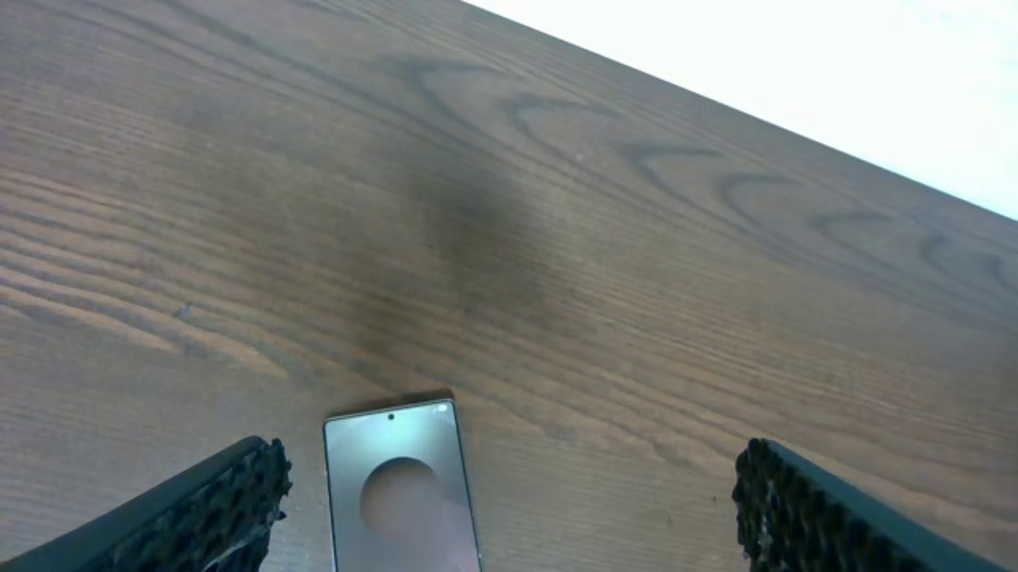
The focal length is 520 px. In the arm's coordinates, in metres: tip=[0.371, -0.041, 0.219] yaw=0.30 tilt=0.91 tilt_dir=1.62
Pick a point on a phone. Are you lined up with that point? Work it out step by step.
Phone: at (404, 529)
Going straight down, the gripper lands at: (389, 498)
Gap right in the image ≈ 0.010 m
Gap up in the image ≈ -0.016 m
Image right, in the arm's axes = (cos(yaw), sin(yaw)) = (cos(0.30), sin(0.30)) = (0.955, 0.296)
Image up, in the arm's axes = (-sin(yaw), cos(yaw)) = (-0.296, 0.955)
Move = gap right × image right + gap up × image up = 0.010 × (0.955, 0.296) + (-0.016) × (-0.296, 0.955) = (0.014, -0.012) m
Target = tip + move = (0.371, -0.041) + (0.014, -0.012) = (0.385, -0.053) m
Length of the move = √(0.014² + (-0.012)²) = 0.018 m
Lined up (within 0.02 m)? 0.018 < 0.02, so yes
